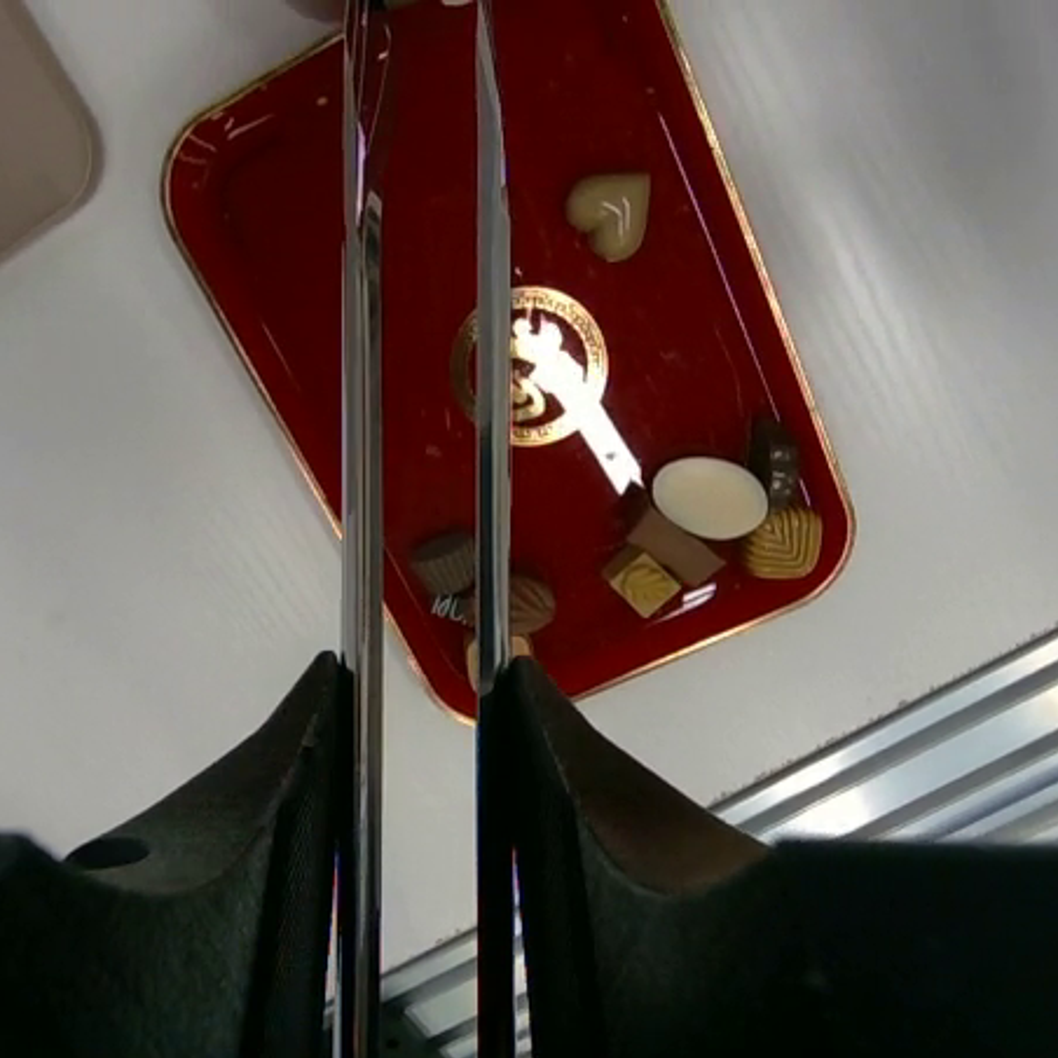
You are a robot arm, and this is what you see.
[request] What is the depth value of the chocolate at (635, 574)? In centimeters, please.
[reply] About 33.3 cm from the camera.
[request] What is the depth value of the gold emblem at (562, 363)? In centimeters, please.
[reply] About 32.5 cm from the camera.
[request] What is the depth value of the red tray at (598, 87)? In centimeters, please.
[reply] About 29.4 cm from the camera.
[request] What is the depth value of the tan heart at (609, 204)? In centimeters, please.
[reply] About 29.7 cm from the camera.
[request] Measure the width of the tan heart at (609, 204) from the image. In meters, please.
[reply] Looks like 0.026 m.
